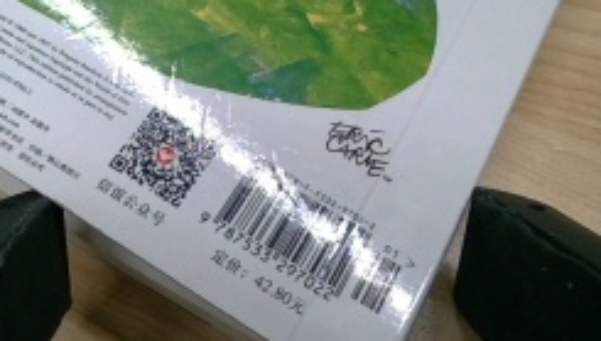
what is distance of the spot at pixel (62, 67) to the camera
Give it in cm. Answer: approximately 9.5 cm
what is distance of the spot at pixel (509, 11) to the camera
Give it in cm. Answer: approximately 11.3 cm
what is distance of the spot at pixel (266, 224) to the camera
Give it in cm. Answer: approximately 8.3 cm
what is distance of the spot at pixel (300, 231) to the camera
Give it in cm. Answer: approximately 8.4 cm
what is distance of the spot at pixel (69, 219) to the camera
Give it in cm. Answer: approximately 8.6 cm
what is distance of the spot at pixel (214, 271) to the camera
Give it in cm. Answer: approximately 7.9 cm
